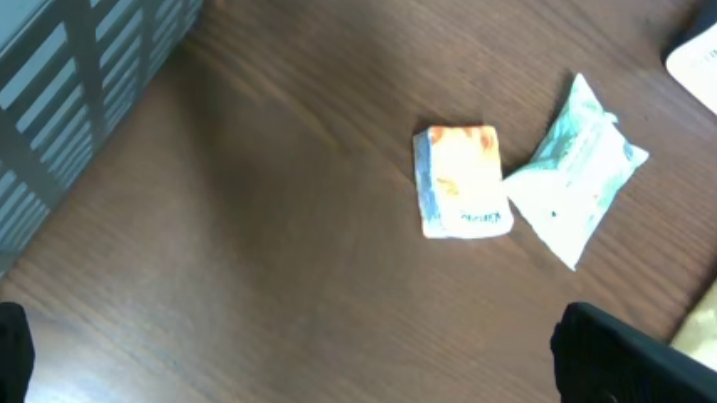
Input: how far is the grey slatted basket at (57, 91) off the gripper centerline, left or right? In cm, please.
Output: Left 7.3cm
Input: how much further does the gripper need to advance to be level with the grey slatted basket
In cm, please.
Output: Approximately 9.3cm
